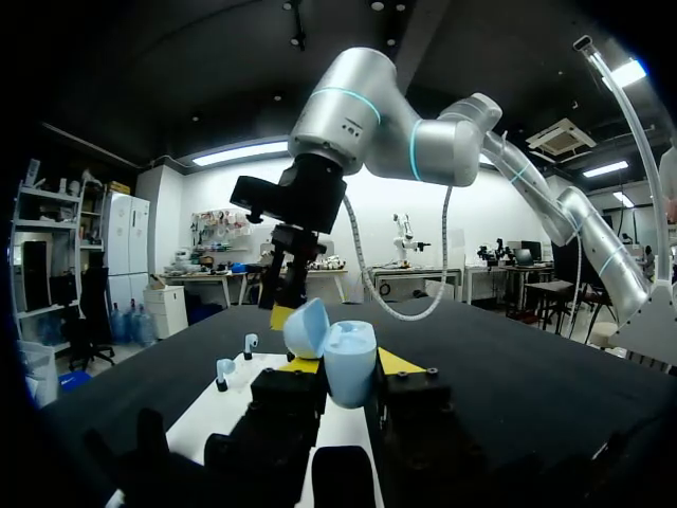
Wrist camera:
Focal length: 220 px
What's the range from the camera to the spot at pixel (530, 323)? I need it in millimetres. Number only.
2244

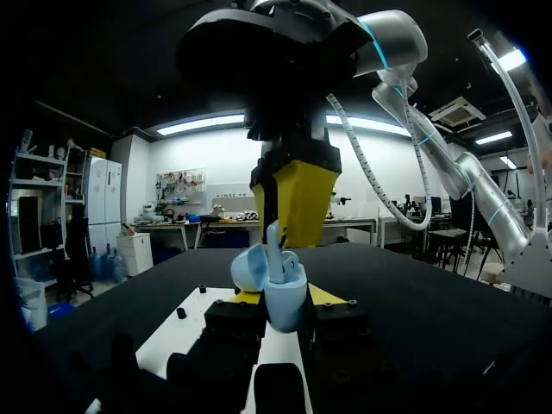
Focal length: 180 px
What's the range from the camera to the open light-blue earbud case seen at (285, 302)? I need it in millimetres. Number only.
84

